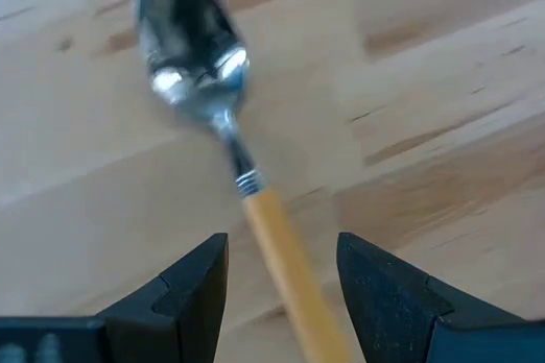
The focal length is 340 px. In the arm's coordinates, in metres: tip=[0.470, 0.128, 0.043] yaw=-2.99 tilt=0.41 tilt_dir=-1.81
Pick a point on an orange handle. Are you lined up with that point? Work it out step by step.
Orange handle: at (322, 339)
Spot straight below the gripper: (264, 237)
Gap right in the picture ≈ 0.024 m
Gap up in the picture ≈ -0.045 m
Picture right, in the arm's axes = (cos(yaw), sin(yaw)) = (cos(-2.99), sin(-2.99)) = (-0.989, -0.151)
Picture up, in the arm's axes = (-sin(yaw), cos(yaw)) = (0.151, -0.989)
Move = gap right × picture right + gap up × picture up = 0.024 × (-0.989, -0.151) + (-0.045) × (0.151, -0.989) = (-0.031, 0.041) m
Target = tip + move = (0.470, 0.128) + (-0.031, 0.041) = (0.439, 0.169) m
Length of the move = √((-0.031)² + 0.041²) = 0.051 m
Lined up (within 0.02 m)? 0.051 ≥ 0.02, so no
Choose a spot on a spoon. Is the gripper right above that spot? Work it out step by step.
Spoon: at (192, 47)
Spot straight below the gripper: (264, 237)
Gap right in the picture ≈ -0.031 m
Gap up in the picture ≈ 0.078 m
Picture right, in the arm's axes = (cos(yaw), sin(yaw)) = (cos(-2.99), sin(-2.99)) = (-0.989, -0.151)
Picture up, in the arm's axes = (-sin(yaw), cos(yaw)) = (0.151, -0.989)
Move = gap right × picture right + gap up × picture up = -0.031 × (-0.989, -0.151) + 0.078 × (0.151, -0.989) = (0.042, -0.072) m
Target = tip + move = (0.470, 0.128) + (0.042, -0.072) = (0.512, 0.056) m
Length of the move = √(0.042² + (-0.072)²) = 0.083 m
Lined up (within 0.02 m)? 0.083 ≥ 0.02, so no
